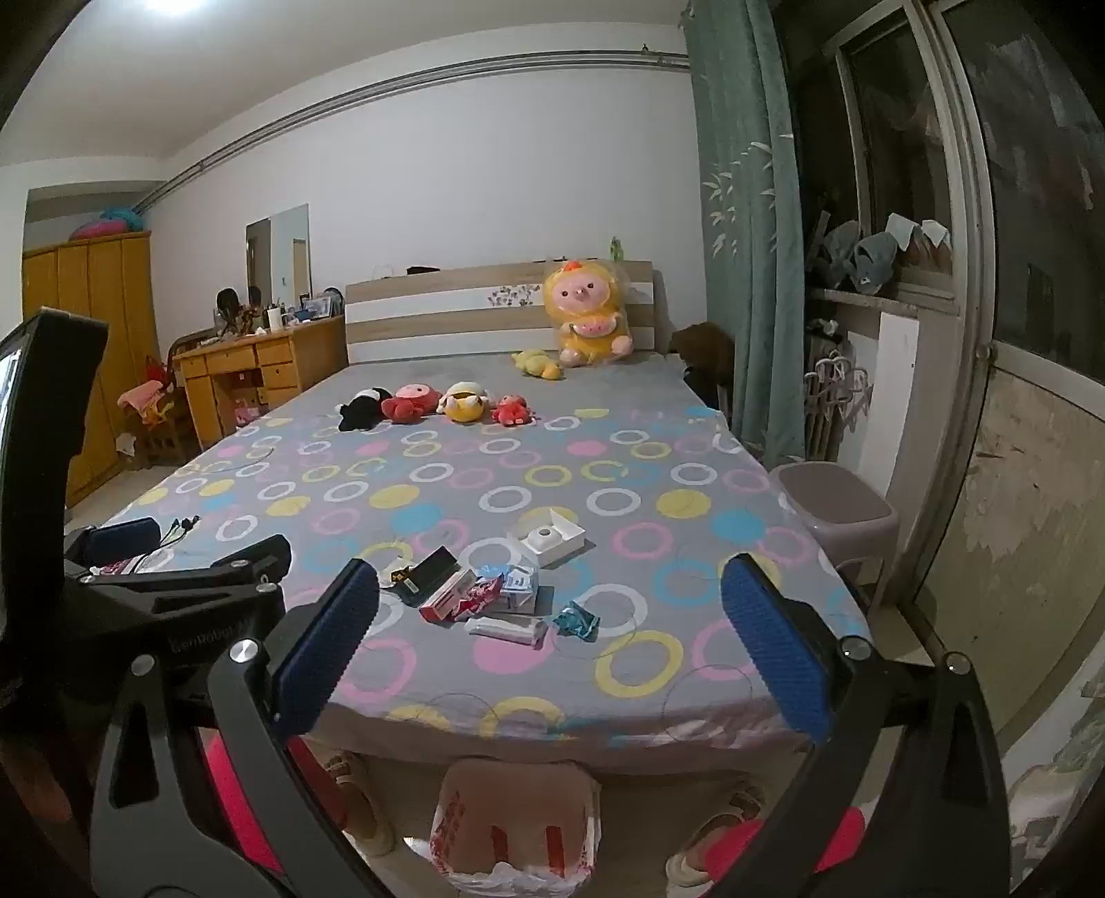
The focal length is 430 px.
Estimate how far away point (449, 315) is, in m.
2.216
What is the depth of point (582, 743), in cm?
39.9
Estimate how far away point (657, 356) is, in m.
2.017
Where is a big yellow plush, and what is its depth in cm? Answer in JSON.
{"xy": [581, 291], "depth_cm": 187.3}
